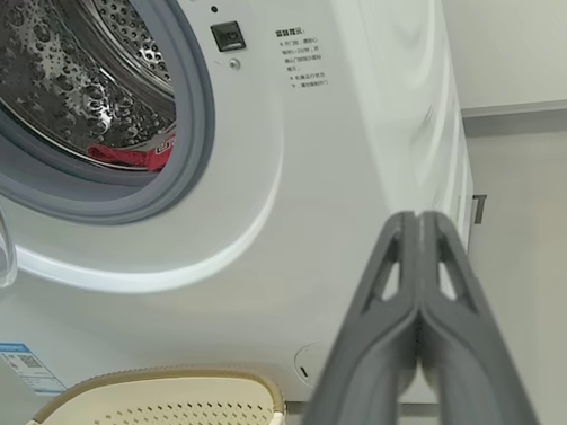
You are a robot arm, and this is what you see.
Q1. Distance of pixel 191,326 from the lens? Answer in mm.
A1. 631 millimeters

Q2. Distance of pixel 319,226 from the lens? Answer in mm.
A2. 491 millimeters

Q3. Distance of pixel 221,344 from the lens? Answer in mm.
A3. 638 millimeters

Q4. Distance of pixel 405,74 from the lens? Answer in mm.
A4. 518 millimeters

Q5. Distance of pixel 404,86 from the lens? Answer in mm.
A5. 506 millimeters

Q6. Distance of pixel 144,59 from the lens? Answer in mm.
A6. 761 millimeters

